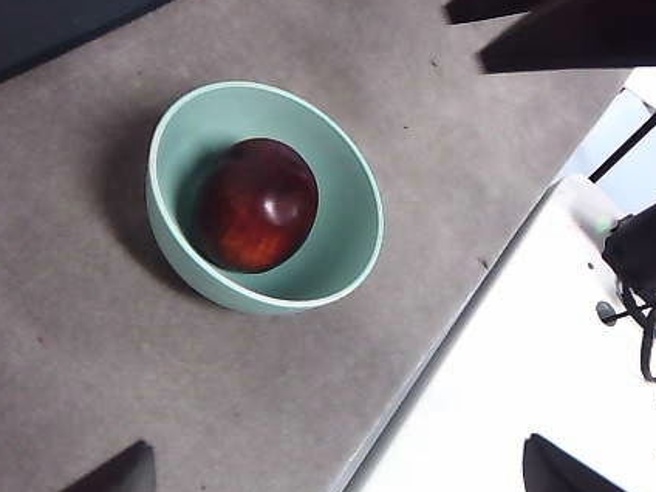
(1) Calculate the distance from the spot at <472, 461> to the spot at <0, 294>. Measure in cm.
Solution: 26.2 cm
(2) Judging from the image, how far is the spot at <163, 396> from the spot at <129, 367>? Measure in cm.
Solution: 2.1 cm
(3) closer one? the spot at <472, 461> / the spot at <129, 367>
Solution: The spot at <129, 367>
